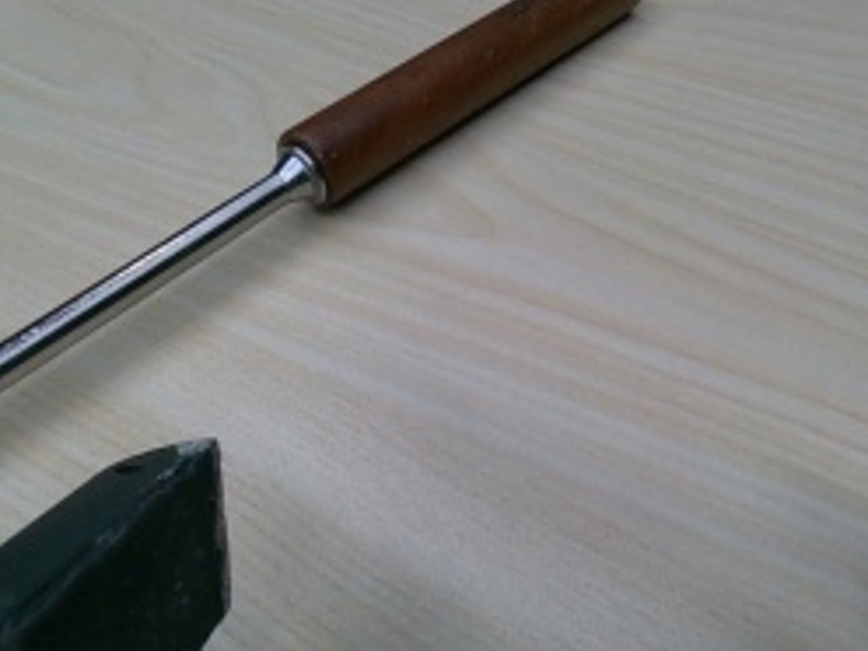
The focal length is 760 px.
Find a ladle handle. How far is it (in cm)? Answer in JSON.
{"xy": [362, 134], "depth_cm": 16.7}
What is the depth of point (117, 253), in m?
0.162
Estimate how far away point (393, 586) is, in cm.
11.9
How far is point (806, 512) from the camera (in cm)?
12.6
